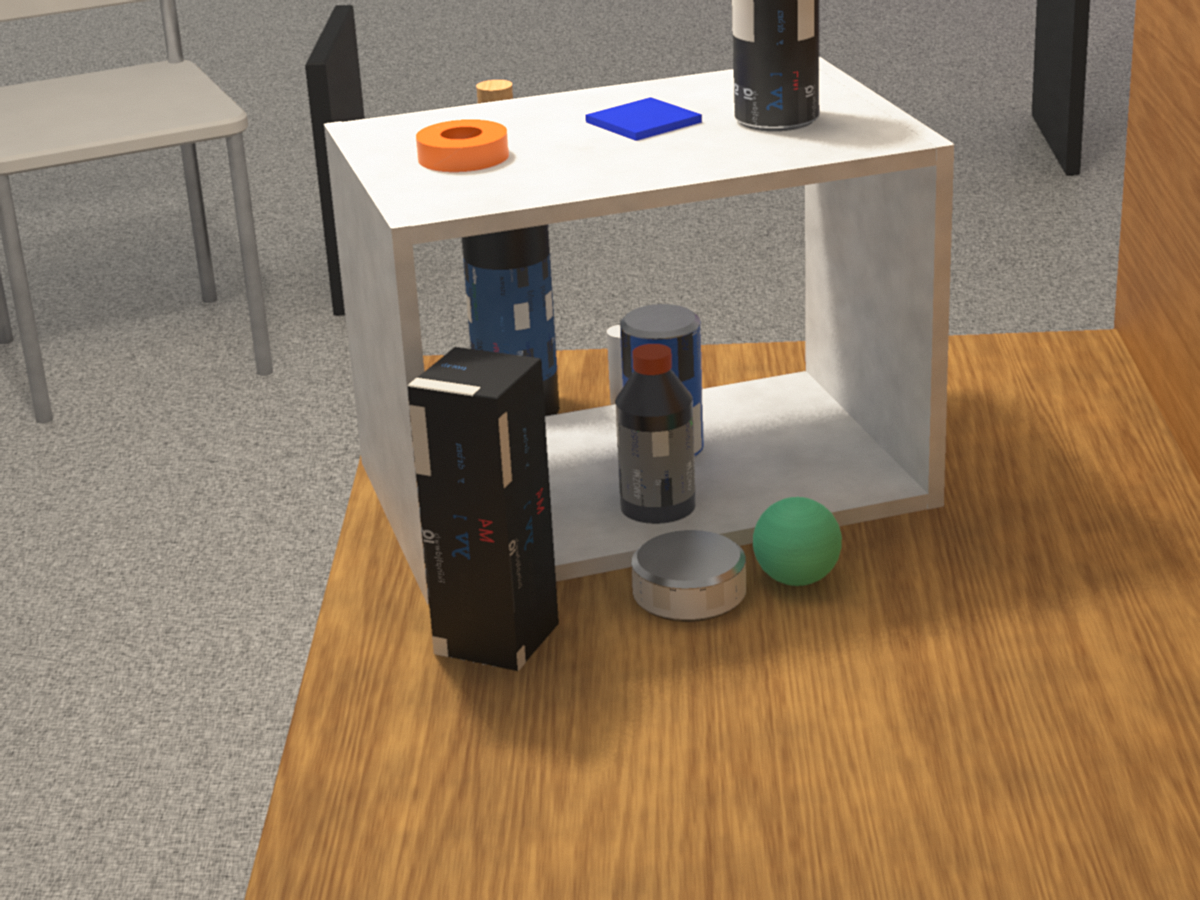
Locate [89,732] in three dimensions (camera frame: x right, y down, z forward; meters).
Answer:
(-0.643, 0.356, 2.611)

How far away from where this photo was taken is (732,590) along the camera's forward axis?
1.526 metres

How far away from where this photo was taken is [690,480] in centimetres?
163.5

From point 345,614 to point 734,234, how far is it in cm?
262.0

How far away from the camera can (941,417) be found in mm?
1631

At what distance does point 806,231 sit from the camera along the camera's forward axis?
181.9 cm

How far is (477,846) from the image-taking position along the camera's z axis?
1.298m

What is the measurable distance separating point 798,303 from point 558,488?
211.1 centimetres

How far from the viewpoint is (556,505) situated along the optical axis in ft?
5.483

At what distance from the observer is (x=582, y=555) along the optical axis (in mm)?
1596

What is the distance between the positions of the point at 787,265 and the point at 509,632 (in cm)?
253.6

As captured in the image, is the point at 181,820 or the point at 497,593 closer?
the point at 497,593

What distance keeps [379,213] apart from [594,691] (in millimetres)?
369

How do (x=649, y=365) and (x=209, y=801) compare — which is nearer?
(x=649, y=365)

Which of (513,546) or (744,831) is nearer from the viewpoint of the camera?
(744,831)

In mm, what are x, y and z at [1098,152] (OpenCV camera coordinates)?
(1062, -634, 4416)

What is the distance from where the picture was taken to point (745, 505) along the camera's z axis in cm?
165.6
